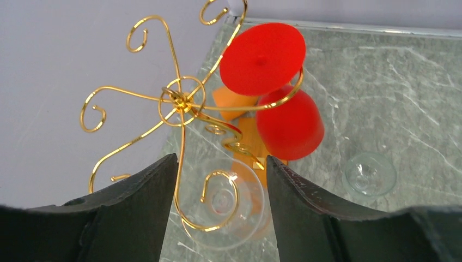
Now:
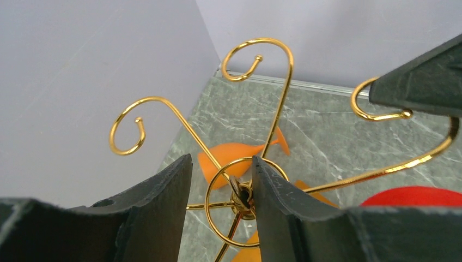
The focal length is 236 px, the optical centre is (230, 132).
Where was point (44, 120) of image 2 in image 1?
[88, 64]
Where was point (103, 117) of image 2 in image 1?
[131, 62]
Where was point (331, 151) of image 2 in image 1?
[330, 84]
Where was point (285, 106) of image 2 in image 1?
hidden
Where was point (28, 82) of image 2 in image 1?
[73, 31]
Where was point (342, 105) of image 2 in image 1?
[344, 41]
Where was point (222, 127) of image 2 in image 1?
hidden
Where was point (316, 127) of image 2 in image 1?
[318, 63]
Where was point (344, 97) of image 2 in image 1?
[347, 33]
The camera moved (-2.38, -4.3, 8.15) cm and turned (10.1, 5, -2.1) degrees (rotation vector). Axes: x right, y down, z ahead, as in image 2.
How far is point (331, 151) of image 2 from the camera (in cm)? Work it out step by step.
In image 1: (330, 84)
Lens distortion: small
With the camera's turn undone = (330, 84) rotated by (-10.1, -5, 2.1) degrees = (306, 130)
Disparity in x = 306 - 331 = -25 px
Pixels from centre = 306 - 230 = 76 px
Depth = (focal length * move right - pixels from centre * move ahead) / disparity = (236 * (-2.38) - 76 * 8.15) / (-25) = (-561.68 - 619.4) / (-25) = -1181.08 / (-25) = 47.2 cm
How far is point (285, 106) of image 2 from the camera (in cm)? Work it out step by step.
In image 1: hidden, so can't triangulate
Estimated depth ~ 56.1 cm
